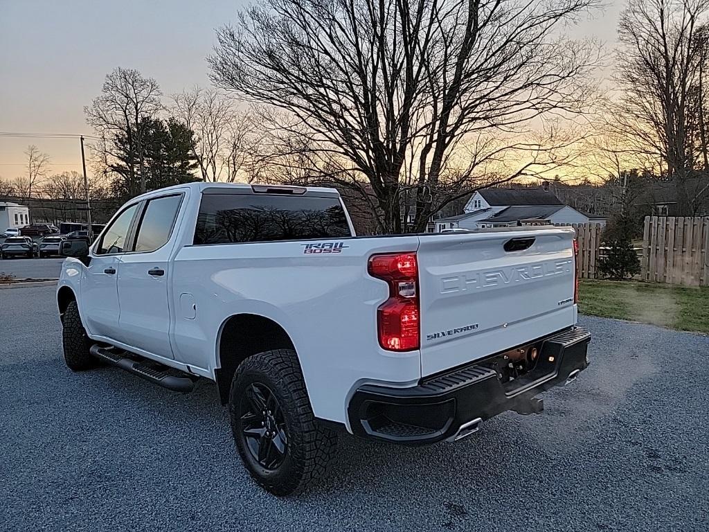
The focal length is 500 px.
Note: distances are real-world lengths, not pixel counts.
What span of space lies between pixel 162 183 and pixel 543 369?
39043mm

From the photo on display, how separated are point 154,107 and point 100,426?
38.1m

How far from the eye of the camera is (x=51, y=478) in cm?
321

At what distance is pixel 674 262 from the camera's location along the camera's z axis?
12453 mm

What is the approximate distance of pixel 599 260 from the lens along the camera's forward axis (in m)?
14.3

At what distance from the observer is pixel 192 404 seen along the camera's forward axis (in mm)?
4559

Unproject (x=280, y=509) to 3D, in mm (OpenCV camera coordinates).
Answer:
(-418, 1366, 2789)

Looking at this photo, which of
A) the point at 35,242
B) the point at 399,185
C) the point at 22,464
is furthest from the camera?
the point at 35,242

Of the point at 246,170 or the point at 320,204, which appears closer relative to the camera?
the point at 320,204

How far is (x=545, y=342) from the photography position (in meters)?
3.16

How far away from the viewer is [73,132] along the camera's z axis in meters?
43.9

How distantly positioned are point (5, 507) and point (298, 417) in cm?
183

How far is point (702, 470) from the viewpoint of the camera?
312 cm

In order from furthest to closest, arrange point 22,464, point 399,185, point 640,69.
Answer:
point 640,69, point 399,185, point 22,464

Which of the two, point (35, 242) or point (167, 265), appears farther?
point (35, 242)

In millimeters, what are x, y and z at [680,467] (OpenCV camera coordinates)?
(2075, 1286, 3166)

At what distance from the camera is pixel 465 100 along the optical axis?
12523 millimetres

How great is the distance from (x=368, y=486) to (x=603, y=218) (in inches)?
2233

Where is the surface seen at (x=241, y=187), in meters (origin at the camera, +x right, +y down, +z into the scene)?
(-0.94, -0.65, 4.11)

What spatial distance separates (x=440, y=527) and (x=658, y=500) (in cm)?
128

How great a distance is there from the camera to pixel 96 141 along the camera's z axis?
38562 mm

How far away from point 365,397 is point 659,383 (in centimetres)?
390

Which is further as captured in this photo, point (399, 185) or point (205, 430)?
point (399, 185)
